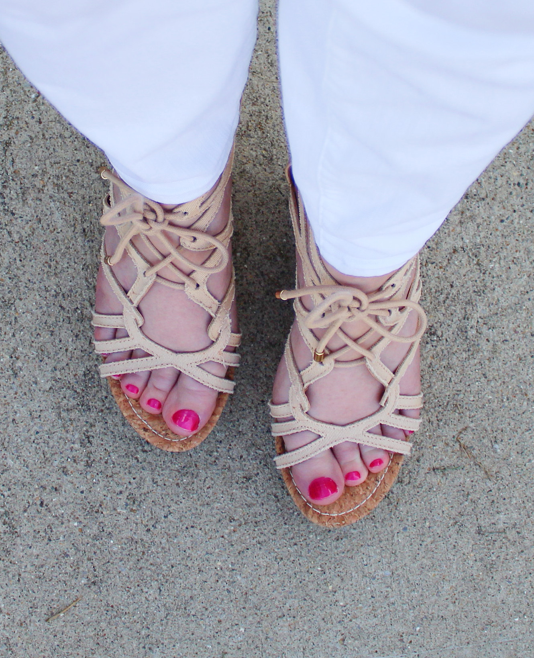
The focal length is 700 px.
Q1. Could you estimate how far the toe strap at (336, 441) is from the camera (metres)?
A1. 0.455

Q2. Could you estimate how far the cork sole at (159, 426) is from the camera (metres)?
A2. 0.472

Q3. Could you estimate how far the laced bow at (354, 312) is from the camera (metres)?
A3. 0.393

